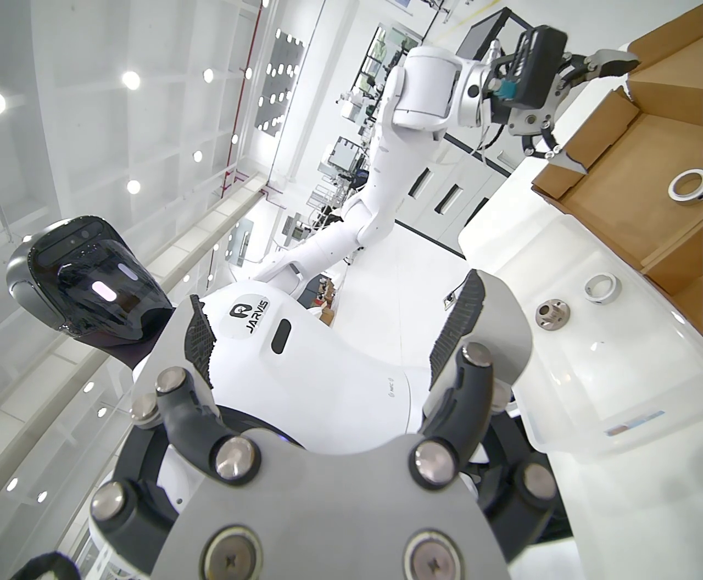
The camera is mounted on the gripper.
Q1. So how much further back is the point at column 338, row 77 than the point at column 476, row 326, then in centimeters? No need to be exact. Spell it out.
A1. Four hundred fifty-five centimetres.

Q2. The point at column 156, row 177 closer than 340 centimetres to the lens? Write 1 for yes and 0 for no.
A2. 0

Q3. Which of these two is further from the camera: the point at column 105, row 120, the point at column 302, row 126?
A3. The point at column 302, row 126.

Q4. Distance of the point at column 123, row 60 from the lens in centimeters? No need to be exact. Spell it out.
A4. Three hundred six centimetres.

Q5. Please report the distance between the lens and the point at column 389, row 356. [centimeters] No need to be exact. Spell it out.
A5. Three hundred twenty-two centimetres.

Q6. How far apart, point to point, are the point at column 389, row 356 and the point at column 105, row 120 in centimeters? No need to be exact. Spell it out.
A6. Four hundred sixty-eight centimetres.

